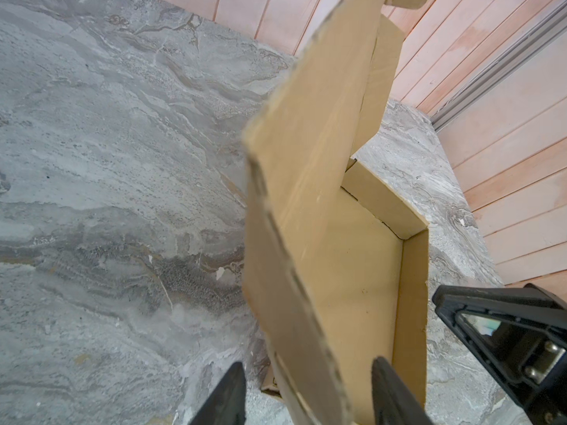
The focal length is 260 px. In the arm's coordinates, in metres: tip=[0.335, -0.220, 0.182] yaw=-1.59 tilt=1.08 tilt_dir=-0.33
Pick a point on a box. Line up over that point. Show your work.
Box: pixel (369, 231)
Where the gripper would land: (202, 384)
Offset right in the image ≈ 0.206 m
Offset up in the image ≈ 0.189 m
Image right, in the arm's axes = (cos(yaw), sin(yaw)) = (cos(-1.59), sin(-1.59)) = (-0.019, -1.000)
Image up, in the arm's axes = (-sin(yaw), cos(yaw)) = (1.000, -0.019)
Move = offset right * image right + offset up * image up = 0.206 * (-0.019, -1.000) + 0.189 * (1.000, -0.019) = (0.185, -0.210) m
New position = tip + move = (0.335, -0.220) + (0.185, -0.210) = (0.520, -0.430) m
Length of the move = sqrt(0.185^2 + (-0.210)^2) = 0.280 m
Already lined up (within 0.02 m)? 0.280 >= 0.02, so no
